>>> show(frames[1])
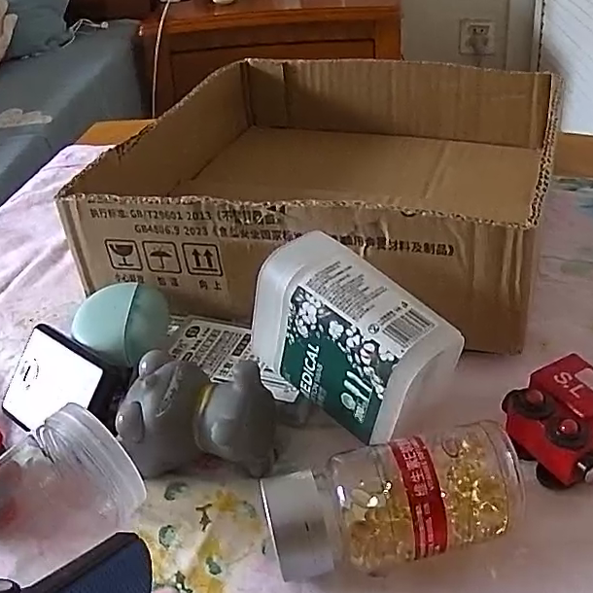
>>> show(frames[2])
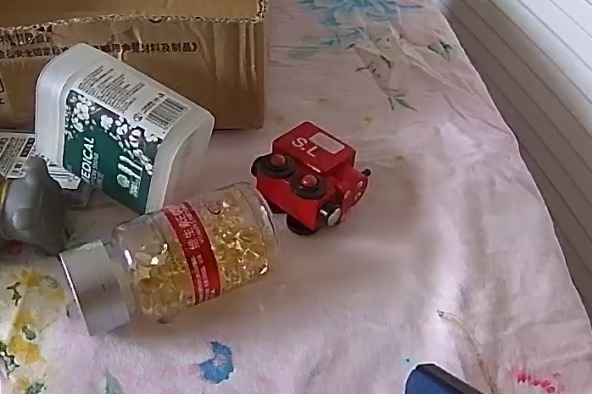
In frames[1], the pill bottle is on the right.
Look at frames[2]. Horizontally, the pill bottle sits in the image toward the left.
